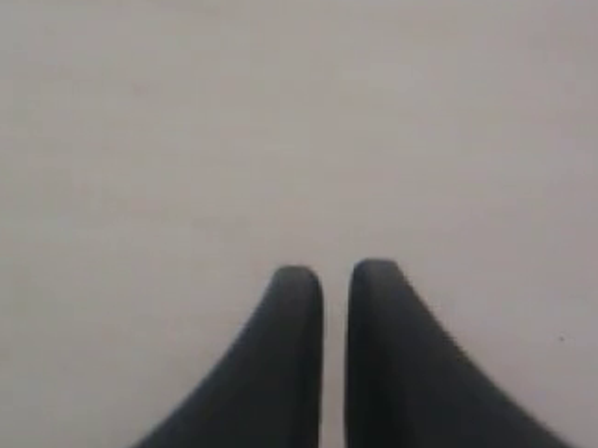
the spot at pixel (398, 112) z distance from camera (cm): 51.5
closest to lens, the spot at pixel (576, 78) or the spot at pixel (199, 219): spot at pixel (199, 219)
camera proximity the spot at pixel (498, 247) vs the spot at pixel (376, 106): spot at pixel (498, 247)
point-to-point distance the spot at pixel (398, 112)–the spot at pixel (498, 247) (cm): 12.0
